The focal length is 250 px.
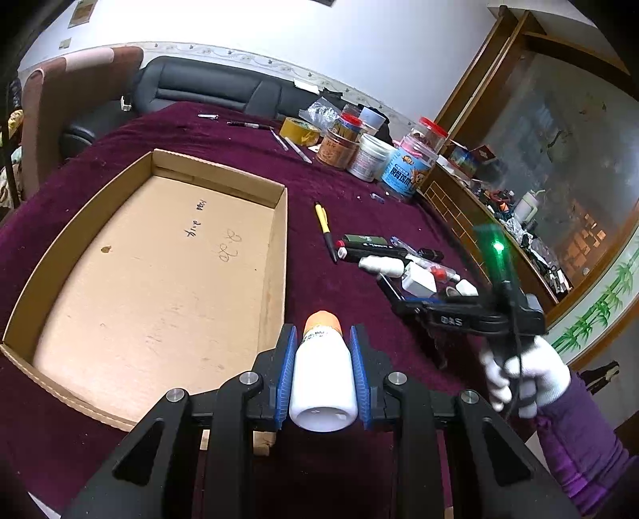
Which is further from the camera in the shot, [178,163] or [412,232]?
[412,232]

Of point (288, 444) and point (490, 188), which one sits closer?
point (288, 444)

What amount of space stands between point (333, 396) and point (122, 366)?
150 millimetres

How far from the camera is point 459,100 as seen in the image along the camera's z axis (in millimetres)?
1223

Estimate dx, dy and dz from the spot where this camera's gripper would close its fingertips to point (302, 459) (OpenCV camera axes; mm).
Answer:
(-13, 99, 4)

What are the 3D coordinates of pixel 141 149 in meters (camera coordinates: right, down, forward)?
(-0.292, -0.194, 0.284)

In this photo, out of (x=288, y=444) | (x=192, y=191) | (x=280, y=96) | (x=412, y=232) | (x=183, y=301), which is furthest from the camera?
(x=280, y=96)

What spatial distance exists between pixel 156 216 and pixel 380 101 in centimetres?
183.8

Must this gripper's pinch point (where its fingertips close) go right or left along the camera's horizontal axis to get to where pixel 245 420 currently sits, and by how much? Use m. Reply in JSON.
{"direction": "left", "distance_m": 0.022}

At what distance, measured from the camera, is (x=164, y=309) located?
0.164 metres

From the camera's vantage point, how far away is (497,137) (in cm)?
113.8

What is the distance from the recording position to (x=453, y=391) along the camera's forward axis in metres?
0.240

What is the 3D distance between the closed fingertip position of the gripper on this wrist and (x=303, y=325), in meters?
0.093

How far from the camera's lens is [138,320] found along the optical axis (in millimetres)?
146

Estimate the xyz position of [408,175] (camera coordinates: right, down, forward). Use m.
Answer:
(0.213, -0.227, 0.533)

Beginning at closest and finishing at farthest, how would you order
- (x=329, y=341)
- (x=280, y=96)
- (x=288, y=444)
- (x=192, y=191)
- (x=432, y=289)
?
1. (x=329, y=341)
2. (x=288, y=444)
3. (x=192, y=191)
4. (x=432, y=289)
5. (x=280, y=96)

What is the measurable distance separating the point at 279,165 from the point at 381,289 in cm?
30.4

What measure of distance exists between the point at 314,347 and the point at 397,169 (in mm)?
553

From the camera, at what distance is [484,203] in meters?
1.054

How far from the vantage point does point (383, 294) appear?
306mm

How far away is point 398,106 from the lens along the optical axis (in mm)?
1507

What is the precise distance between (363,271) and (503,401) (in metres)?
0.245

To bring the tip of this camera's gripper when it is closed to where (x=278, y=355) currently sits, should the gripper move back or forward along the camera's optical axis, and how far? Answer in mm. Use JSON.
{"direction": "back", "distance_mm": 37}

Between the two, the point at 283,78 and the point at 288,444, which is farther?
the point at 283,78

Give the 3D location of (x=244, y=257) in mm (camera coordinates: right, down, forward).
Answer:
(-77, -12, 241)

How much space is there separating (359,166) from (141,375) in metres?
0.582

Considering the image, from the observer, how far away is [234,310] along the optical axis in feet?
0.643
